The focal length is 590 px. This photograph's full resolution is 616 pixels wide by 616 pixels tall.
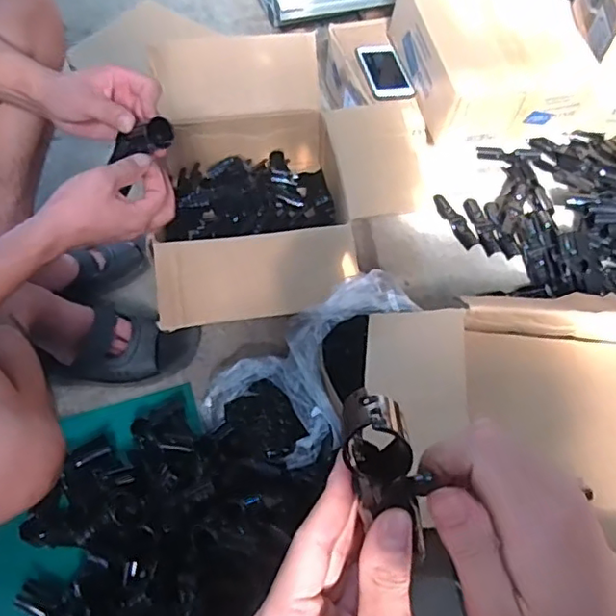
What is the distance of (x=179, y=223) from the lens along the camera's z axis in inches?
41.74

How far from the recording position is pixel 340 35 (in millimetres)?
1199

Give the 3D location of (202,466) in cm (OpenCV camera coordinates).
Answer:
(-14.0, 21.0, 78.7)

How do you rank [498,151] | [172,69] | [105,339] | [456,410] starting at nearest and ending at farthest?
1. [456,410]
2. [105,339]
3. [172,69]
4. [498,151]

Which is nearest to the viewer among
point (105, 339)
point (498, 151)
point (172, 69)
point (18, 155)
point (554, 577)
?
point (554, 577)

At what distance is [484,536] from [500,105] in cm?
94.4

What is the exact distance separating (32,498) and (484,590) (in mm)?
410

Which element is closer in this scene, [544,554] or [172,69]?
[544,554]

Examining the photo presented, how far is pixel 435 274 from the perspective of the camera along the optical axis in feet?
3.410

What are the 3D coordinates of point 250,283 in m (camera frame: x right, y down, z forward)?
(-0.085, -0.036, 0.877)

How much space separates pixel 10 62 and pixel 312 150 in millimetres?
595

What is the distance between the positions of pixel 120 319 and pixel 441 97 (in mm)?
642

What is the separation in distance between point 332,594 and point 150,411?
627mm

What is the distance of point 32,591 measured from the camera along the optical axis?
0.726 metres

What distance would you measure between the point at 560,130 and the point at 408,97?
0.350 m

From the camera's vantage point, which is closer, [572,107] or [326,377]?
[326,377]

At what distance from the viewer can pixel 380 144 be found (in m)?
0.984

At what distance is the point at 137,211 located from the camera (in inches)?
23.83

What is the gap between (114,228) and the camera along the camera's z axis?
59.3 cm

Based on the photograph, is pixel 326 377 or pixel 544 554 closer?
pixel 544 554

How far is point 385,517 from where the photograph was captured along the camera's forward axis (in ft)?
0.875

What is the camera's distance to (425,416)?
29.64 inches

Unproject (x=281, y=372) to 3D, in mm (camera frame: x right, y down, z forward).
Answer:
(-39, 95, 881)
